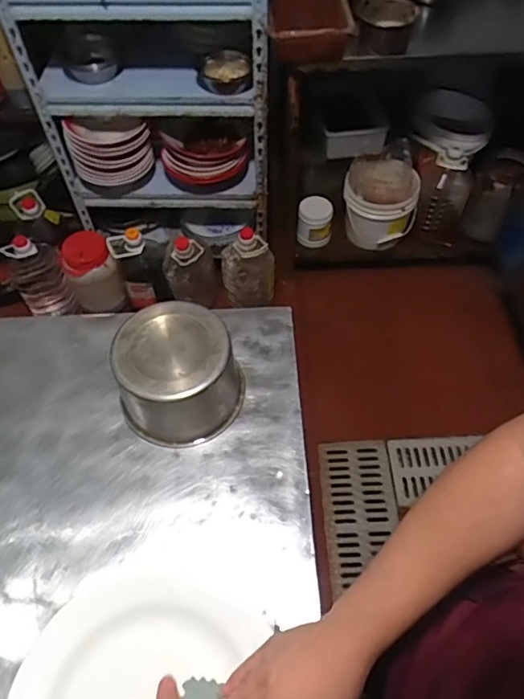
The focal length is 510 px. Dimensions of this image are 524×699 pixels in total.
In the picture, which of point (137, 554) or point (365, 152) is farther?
point (365, 152)

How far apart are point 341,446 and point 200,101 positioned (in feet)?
3.470

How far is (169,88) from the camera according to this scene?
1.327 metres

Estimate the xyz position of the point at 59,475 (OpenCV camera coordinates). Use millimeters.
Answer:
(-269, 167, 679)

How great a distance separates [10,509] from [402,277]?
1.607 meters

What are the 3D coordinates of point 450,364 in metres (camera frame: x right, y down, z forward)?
(0.728, 0.057, 1.981)

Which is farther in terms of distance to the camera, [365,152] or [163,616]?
[365,152]

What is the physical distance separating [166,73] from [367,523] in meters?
1.327

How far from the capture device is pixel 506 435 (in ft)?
1.391

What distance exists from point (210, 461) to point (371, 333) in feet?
4.800

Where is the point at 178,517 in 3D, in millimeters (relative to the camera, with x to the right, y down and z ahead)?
(-104, 210, 643)

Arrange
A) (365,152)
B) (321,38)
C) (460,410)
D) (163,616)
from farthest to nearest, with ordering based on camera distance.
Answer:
(460,410) > (365,152) > (321,38) > (163,616)

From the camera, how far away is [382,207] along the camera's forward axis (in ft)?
5.527

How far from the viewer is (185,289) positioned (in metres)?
1.702

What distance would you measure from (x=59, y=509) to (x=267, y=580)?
11.01 inches

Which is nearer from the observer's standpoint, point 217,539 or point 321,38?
point 217,539

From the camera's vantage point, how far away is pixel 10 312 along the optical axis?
1.849 meters

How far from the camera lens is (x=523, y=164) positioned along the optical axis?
66.47 inches

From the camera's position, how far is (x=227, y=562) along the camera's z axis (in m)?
0.608

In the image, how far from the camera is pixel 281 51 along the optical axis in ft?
3.942

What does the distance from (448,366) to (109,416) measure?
5.169 feet

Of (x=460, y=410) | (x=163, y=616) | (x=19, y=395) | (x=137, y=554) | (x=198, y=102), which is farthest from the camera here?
(x=460, y=410)

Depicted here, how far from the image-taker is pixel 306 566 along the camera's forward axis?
60.8 centimetres
